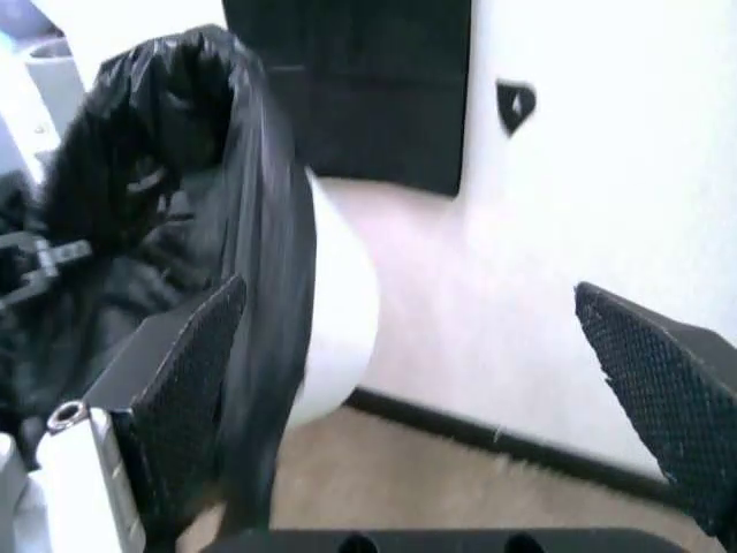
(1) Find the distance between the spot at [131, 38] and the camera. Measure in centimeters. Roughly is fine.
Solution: 61cm
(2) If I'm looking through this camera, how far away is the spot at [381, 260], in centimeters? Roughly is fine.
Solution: 62cm
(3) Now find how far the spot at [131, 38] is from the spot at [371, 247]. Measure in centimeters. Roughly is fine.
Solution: 47cm
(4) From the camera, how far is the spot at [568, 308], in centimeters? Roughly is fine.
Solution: 54cm
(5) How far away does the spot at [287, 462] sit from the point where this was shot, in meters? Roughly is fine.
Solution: 0.75m
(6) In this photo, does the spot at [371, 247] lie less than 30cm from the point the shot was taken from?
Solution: No
